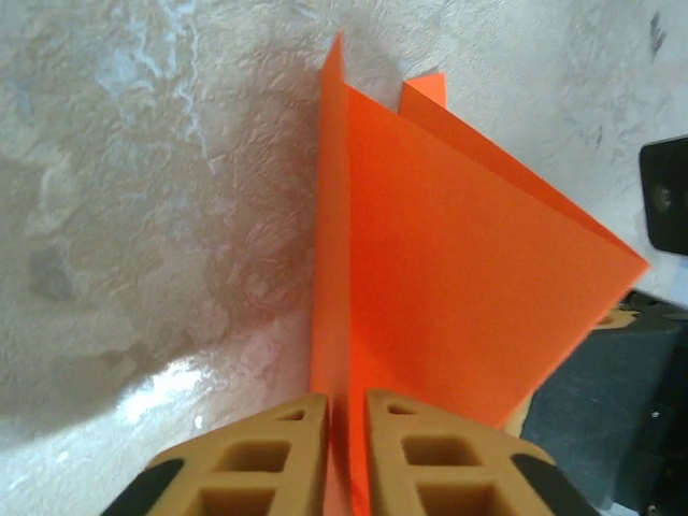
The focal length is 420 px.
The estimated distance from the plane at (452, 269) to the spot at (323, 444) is 0.054 metres.
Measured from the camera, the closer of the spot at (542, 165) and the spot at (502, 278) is the spot at (502, 278).
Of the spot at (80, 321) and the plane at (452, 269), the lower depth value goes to the spot at (80, 321).
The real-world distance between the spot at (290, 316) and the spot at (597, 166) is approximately 0.210 metres.
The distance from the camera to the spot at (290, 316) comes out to 0.117 metres.
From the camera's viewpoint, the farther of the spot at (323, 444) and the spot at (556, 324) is the spot at (556, 324).
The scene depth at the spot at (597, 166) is 0.235 metres.
